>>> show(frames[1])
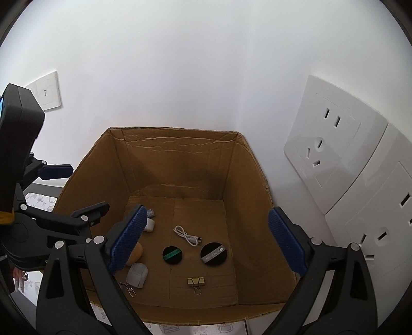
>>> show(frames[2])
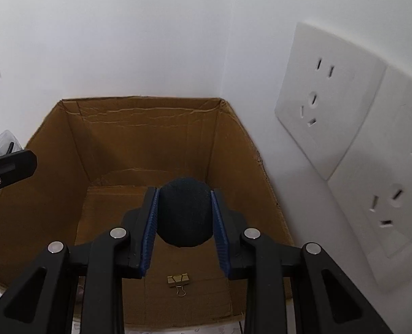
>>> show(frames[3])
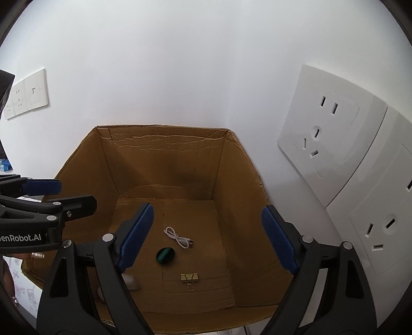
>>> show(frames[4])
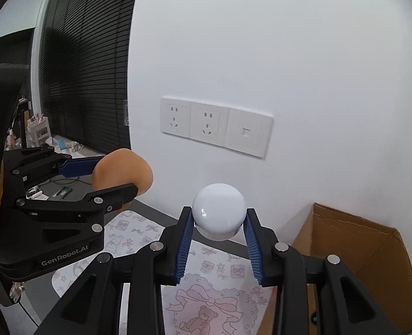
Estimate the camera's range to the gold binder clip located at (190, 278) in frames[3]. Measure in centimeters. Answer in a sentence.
The depth of the gold binder clip located at (190, 278) in frames[3] is 23.9 cm.
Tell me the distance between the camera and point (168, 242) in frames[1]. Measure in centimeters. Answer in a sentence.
Measured from the camera, point (168, 242) in frames[1] is 31.4 cm away.
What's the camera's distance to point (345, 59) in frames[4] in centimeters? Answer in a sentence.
Point (345, 59) in frames[4] sits 19.3 cm from the camera.
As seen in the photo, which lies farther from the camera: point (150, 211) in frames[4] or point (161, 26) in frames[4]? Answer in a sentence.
Between point (150, 211) in frames[4] and point (161, 26) in frames[4], the one lying at greater depth is point (150, 211) in frames[4].
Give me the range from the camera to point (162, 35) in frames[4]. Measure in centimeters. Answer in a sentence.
The estimated depth of point (162, 35) in frames[4] from the camera is 31.7 cm.
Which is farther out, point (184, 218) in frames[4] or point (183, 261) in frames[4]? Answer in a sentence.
Seen from the camera, of point (184, 218) in frames[4] and point (183, 261) in frames[4] the further one is point (184, 218) in frames[4].
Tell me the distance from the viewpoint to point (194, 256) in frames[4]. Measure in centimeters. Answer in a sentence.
Seen from the camera, point (194, 256) in frames[4] lies at a depth of 44.4 cm.
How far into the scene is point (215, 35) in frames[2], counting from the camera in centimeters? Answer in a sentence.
The picture puts point (215, 35) in frames[2] at a depth of 26.1 cm.
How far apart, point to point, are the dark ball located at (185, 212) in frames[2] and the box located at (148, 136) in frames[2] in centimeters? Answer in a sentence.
The distance separating the dark ball located at (185, 212) in frames[2] and the box located at (148, 136) in frames[2] is roughly 26.1 cm.
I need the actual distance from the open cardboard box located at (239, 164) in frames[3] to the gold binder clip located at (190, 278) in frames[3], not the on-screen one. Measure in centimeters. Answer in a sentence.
In the real scene, the open cardboard box located at (239, 164) in frames[3] and the gold binder clip located at (190, 278) in frames[3] are separated by 22.9 cm, point to point.
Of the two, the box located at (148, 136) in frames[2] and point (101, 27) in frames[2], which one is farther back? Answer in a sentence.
As for the box located at (148, 136) in frames[2] and point (101, 27) in frames[2], the farther away is the box located at (148, 136) in frames[2].
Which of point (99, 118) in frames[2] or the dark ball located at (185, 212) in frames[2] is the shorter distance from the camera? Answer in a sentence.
In the comparison between point (99, 118) in frames[2] and the dark ball located at (185, 212) in frames[2], the closer to the camera is the dark ball located at (185, 212) in frames[2].
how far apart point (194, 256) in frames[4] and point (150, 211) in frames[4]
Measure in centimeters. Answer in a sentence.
The straight-line distance between point (194, 256) in frames[4] and point (150, 211) in frames[4] is 22.8 cm.
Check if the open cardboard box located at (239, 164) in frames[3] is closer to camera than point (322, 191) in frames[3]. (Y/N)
N
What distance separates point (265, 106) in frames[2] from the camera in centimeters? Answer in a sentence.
From the look of it, point (265, 106) in frames[2] is 20.3 cm from the camera.
